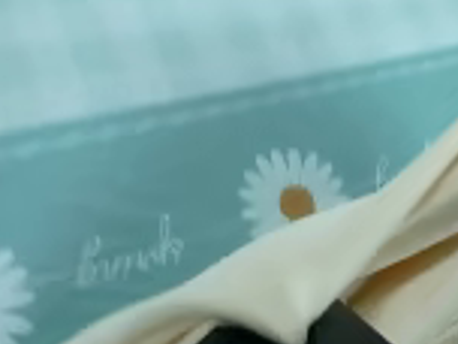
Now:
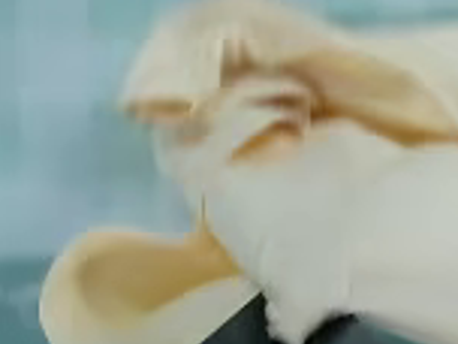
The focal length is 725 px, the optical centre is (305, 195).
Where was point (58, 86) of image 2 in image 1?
out of view
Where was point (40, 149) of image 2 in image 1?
out of view
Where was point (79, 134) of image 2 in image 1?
out of view
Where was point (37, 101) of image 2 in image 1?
out of view
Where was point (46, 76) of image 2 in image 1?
out of view
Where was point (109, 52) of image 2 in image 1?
out of view
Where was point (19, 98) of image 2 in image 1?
out of view
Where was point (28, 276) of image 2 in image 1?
out of view
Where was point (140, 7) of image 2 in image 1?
out of view
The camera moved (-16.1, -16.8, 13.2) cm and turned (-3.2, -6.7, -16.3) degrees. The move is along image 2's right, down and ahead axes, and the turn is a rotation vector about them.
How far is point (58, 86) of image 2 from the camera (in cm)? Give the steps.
In image 1: out of view, so can't triangulate
Estimated depth ≈ 41.4 cm
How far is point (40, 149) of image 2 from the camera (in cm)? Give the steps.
In image 1: out of view, so can't triangulate
Estimated depth ≈ 41.1 cm
